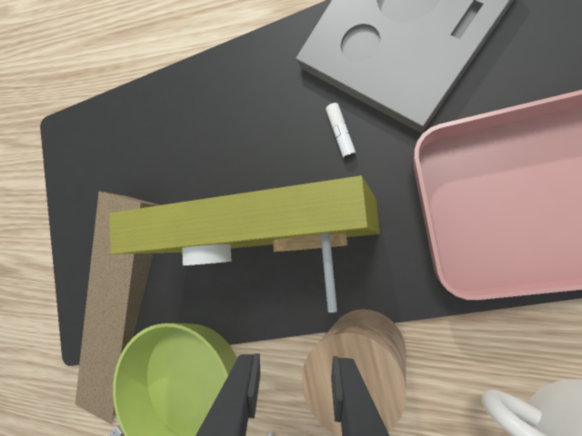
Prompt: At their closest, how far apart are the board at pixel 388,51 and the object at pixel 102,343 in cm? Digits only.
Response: 18

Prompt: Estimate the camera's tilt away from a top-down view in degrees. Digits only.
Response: 19

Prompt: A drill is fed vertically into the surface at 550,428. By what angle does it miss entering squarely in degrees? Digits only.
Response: 90

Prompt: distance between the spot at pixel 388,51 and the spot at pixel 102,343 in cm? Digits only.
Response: 36

